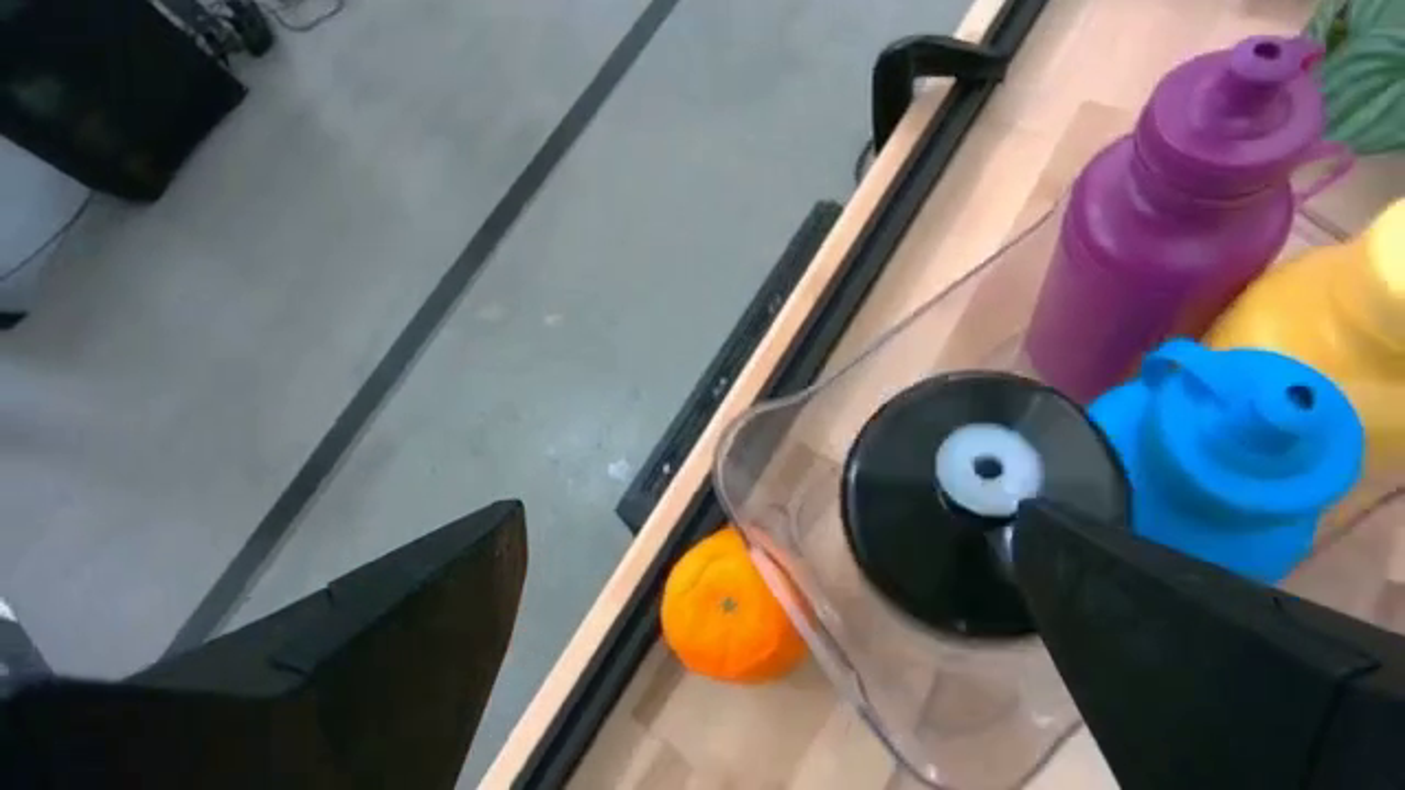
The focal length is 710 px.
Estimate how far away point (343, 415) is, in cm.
163.7
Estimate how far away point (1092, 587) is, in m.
0.09
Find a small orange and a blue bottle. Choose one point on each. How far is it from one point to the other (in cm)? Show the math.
Small orange: at (734, 639), depth ≈ 32.3 cm
Blue bottle: at (1232, 426), depth ≈ 17.6 cm
Gap across the image ≈ 15.7 cm
Depth gap = 32.3 - 17.6 = 14.7 cm
Straight-line distance = sqrt(gap across the image^2 + depth gap^2) = sqrt(15.7^2 + 14.7^2) = 21.5 cm
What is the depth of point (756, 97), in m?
1.62
